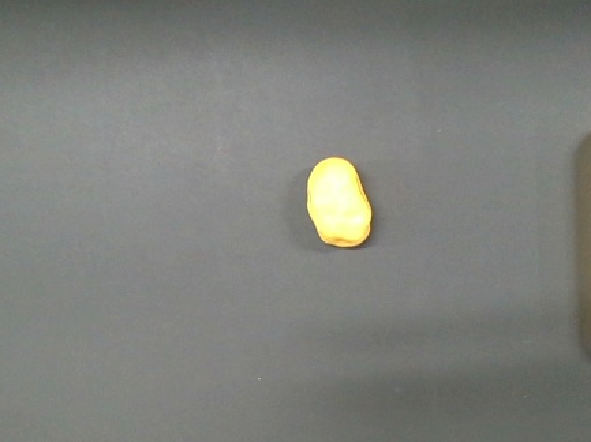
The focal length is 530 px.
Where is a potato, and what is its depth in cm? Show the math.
Position in the image: (340, 202)
Endpoints: (319, 161), (355, 246)
Apparent size = sqrt((355 - 319)^2 + (246 - 161)^2) = 92 px
True size ≈ 9.8 cm
Distance from the camera = focal length * true size / apparent size = 530 * 9.8 / 92 = 56.5 cm
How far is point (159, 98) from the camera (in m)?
0.57
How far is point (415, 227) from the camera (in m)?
0.59
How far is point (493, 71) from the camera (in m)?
0.56
